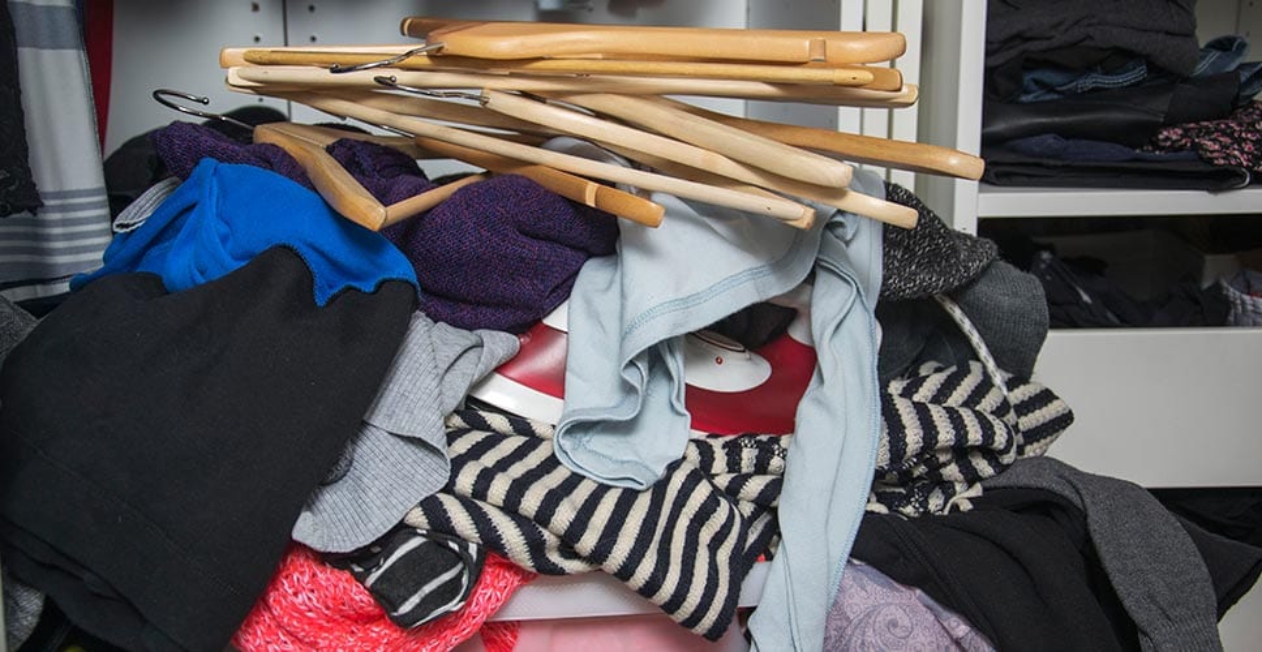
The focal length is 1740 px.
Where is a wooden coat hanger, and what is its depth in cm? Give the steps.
Position in the image: (566, 86)
Endpoints: (227, 71), (915, 97)
Apparent size = sqrt((915 - 227)^2 + (97 - 71)^2) = 688 px
Actual size: about 43.0 cm
Depth = focal length * actual size / apparent size = 1740 * 43.0 / 688 = 108.8 cm
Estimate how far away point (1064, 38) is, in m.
1.487
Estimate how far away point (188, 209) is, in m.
1.111
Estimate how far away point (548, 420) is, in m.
1.126
